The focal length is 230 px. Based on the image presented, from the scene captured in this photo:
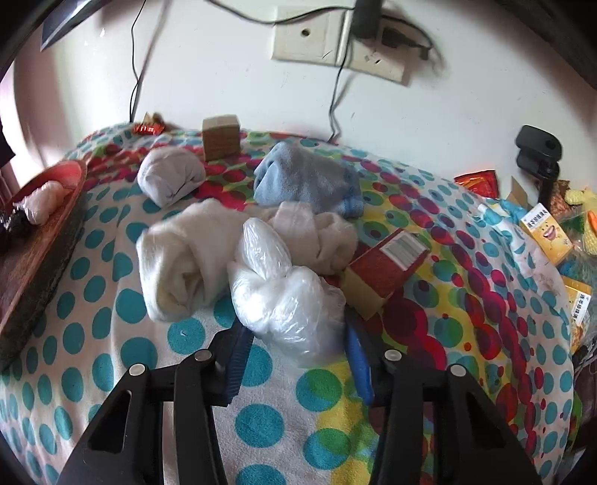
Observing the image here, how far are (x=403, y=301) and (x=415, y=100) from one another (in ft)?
0.87

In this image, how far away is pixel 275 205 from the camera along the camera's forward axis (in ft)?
0.61

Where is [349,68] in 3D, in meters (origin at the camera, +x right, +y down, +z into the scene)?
(0.067, -0.238, 0.220)

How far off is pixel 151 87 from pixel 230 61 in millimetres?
165

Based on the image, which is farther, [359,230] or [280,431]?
[359,230]

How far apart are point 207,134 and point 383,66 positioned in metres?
0.23

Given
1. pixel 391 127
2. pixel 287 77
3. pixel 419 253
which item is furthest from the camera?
pixel 391 127

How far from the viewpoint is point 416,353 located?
12.4 cm

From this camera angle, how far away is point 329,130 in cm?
29.6

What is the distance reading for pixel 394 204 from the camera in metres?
0.22

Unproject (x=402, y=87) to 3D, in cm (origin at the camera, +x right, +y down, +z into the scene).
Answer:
(13.8, -21.8, 22.1)

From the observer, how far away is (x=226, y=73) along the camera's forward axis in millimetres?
247

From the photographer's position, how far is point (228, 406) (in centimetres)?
9.7

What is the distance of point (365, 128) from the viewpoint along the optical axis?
28.1cm

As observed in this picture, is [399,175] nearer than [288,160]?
No

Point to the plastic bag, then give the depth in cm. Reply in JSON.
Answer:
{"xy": [283, 299], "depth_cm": 9.2}

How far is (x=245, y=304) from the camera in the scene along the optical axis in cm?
9.6

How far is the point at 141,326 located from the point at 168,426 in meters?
0.06
